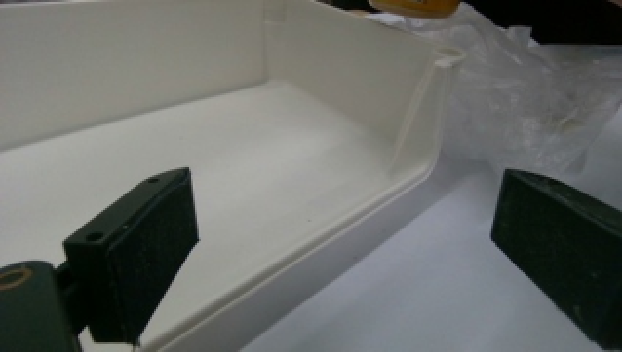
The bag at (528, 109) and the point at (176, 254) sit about 0.262 metres from each other.
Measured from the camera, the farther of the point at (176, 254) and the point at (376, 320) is the point at (376, 320).
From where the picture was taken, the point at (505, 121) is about 0.238 metres away.
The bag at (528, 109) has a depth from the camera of 0.238 metres.
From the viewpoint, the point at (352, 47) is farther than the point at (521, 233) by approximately 0.154 metres.
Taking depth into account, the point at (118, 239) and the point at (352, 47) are 0.219 metres apart.
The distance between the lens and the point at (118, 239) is 0.063 metres.
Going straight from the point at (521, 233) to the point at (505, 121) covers 0.185 metres.
